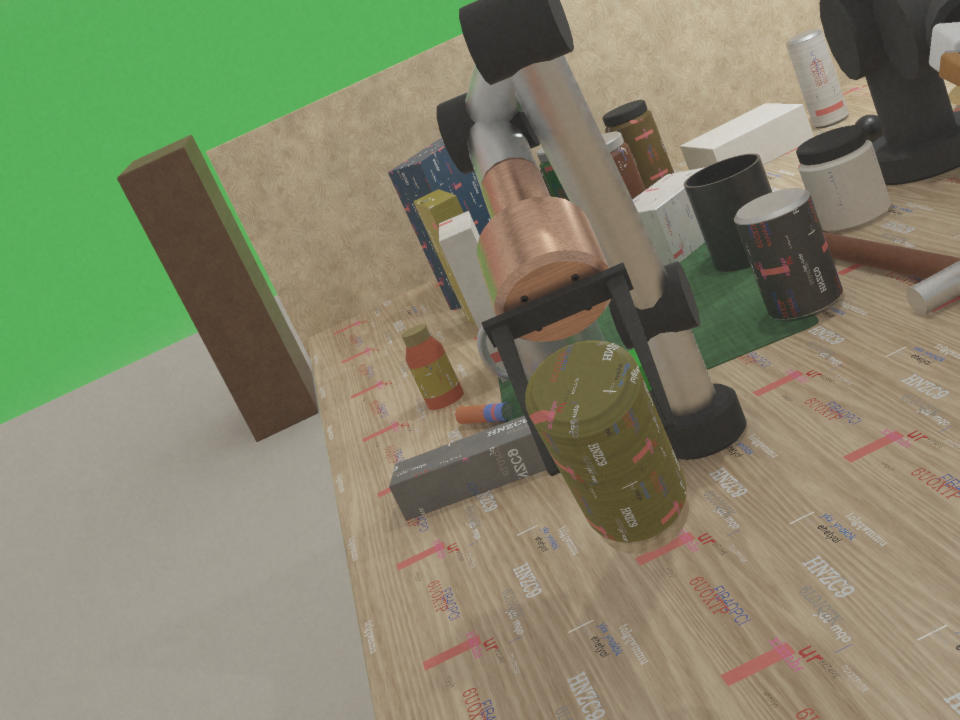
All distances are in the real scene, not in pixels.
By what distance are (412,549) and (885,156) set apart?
2.441ft

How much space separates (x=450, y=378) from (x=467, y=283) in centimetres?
11.4

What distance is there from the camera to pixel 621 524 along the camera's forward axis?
0.680 m

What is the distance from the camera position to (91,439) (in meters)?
4.819

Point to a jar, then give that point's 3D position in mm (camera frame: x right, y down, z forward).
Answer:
(640, 139), at (234, -321, 1775)

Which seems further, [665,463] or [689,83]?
[689,83]

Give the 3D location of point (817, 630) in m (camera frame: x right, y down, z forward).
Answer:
(0.202, 0.162, 0.729)

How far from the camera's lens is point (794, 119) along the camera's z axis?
67.73 inches

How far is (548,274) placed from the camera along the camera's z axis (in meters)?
0.744

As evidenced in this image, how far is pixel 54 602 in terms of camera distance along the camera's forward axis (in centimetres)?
333.7

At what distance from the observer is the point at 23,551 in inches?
152.21

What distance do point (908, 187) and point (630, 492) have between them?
874 millimetres

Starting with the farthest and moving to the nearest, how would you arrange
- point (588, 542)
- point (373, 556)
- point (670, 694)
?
point (373, 556) > point (588, 542) > point (670, 694)

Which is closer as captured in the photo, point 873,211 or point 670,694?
point 670,694

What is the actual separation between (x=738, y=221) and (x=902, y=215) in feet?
0.863

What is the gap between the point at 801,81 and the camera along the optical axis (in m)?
1.752

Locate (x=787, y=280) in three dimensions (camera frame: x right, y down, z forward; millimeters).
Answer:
(289, -75, 1144)

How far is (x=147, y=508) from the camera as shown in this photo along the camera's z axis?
3.745 meters

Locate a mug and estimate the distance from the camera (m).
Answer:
(725, 205), 1.331 m
